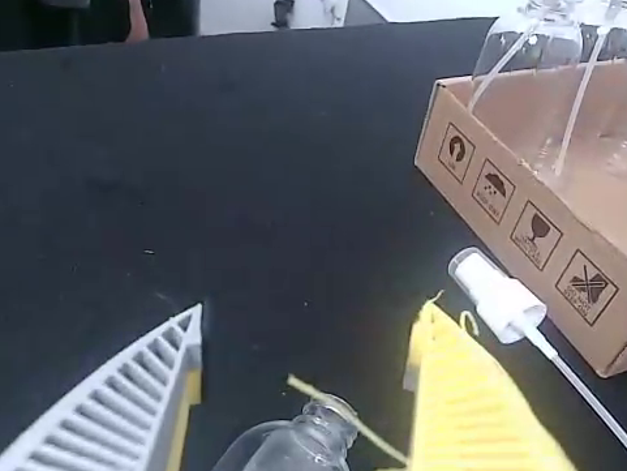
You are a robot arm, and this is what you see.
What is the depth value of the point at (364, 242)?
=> approximately 32.8cm
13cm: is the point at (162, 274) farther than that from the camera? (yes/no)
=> yes
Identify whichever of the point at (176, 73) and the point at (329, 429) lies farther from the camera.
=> the point at (176, 73)
